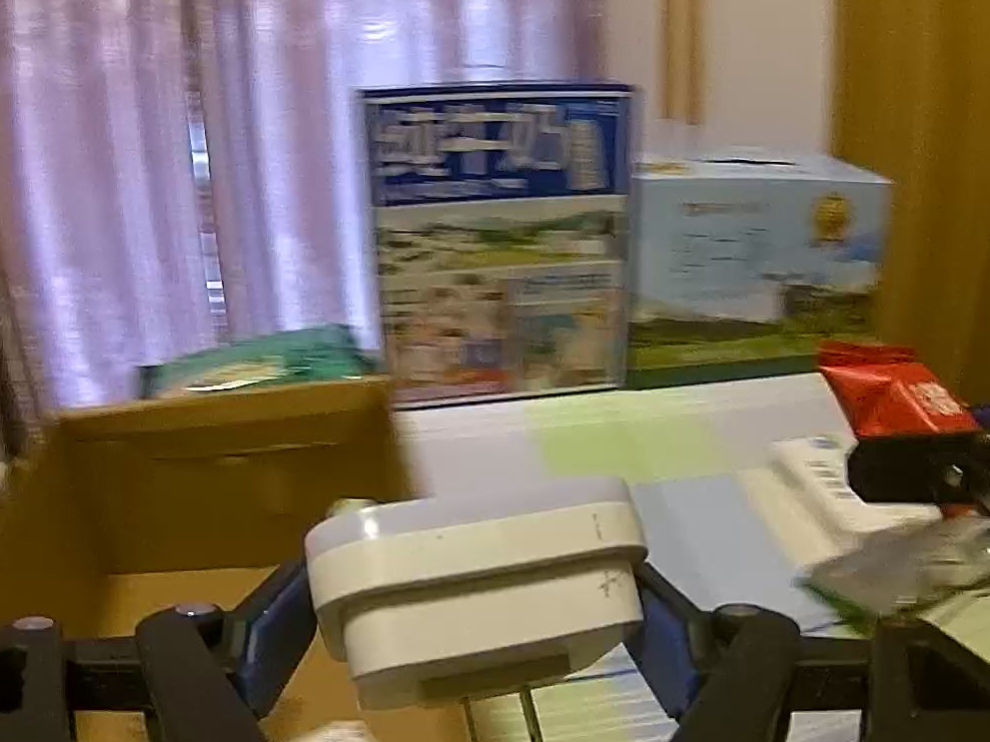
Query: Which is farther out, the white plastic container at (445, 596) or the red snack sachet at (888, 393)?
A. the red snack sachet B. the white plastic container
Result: A. the red snack sachet
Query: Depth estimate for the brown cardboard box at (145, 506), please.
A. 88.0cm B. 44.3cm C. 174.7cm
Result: B. 44.3cm
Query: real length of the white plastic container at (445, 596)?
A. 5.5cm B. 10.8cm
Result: A. 5.5cm
